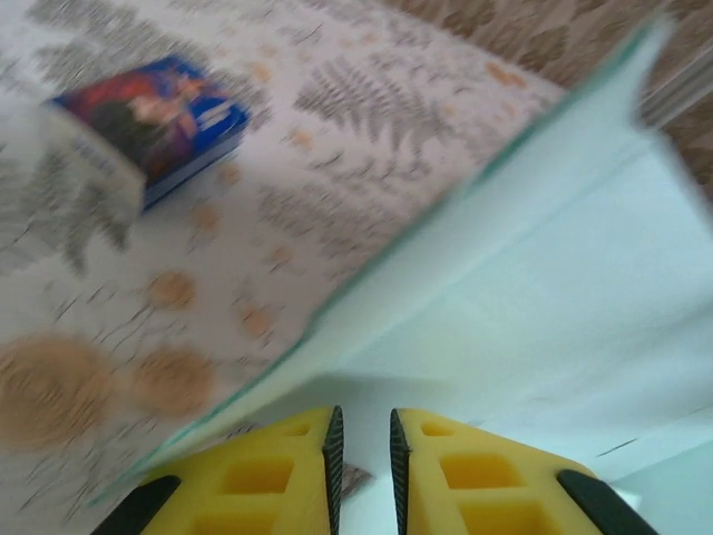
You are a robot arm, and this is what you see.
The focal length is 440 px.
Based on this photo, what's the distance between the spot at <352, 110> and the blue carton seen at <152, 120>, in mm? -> 168 millimetres
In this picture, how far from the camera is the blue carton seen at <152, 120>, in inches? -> 7 inches
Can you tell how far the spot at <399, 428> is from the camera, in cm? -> 8 centimetres
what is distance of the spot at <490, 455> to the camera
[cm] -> 7 centimetres
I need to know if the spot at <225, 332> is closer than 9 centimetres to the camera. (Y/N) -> N
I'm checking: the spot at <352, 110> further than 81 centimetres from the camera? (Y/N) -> N
